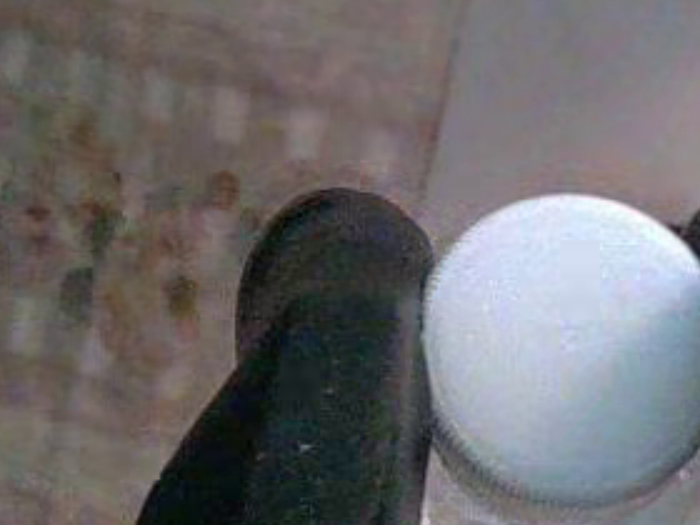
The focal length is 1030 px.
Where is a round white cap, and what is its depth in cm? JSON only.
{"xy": [573, 346], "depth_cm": 8.3}
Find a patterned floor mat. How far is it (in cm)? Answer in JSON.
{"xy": [133, 73], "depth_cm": 69.5}
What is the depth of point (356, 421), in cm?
6.8
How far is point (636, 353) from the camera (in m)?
0.083
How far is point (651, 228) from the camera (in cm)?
9.0
